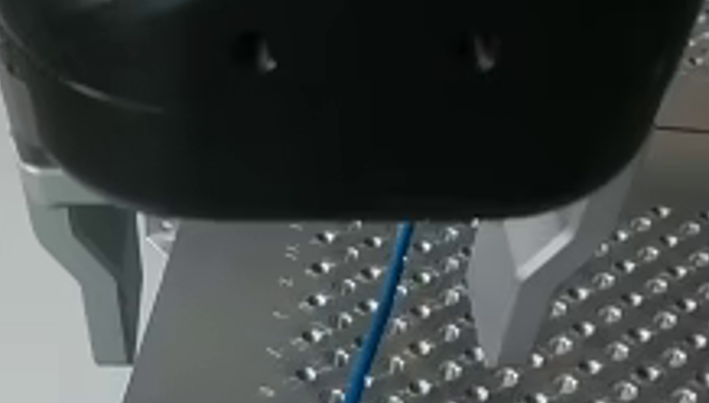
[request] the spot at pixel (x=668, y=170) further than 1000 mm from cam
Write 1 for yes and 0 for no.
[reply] 0
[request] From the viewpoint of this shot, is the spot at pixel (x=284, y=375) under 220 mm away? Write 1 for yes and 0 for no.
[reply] 0
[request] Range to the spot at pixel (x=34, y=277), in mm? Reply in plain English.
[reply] The depth of the spot at pixel (x=34, y=277) is 1368 mm.
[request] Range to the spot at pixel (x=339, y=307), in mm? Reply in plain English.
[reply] The range from the camera to the spot at pixel (x=339, y=307) is 379 mm.
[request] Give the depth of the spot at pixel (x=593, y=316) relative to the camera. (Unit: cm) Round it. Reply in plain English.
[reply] The spot at pixel (x=593, y=316) is at a depth of 39 cm.
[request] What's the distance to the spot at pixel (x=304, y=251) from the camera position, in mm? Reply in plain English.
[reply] In camera coordinates, the spot at pixel (x=304, y=251) has a depth of 404 mm.
